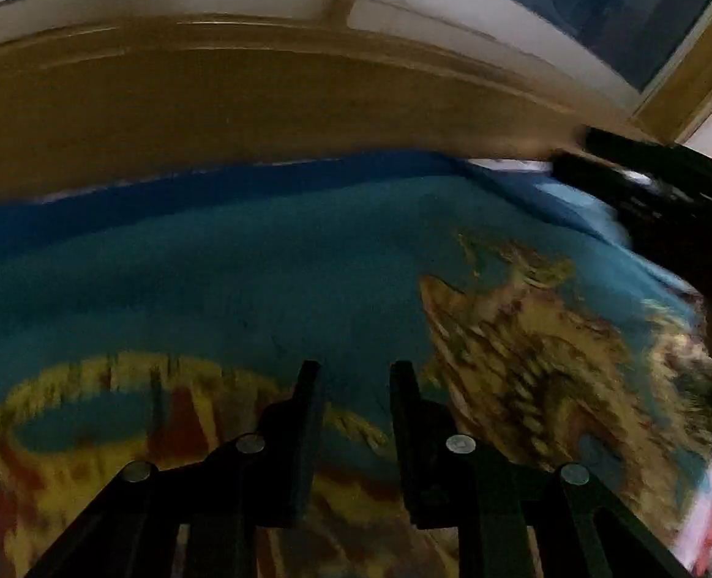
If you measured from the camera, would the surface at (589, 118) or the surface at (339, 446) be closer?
I'd say the surface at (339, 446).
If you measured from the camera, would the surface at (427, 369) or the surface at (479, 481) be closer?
I'd say the surface at (479, 481).
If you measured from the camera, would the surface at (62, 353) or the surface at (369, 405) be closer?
I'd say the surface at (62, 353).
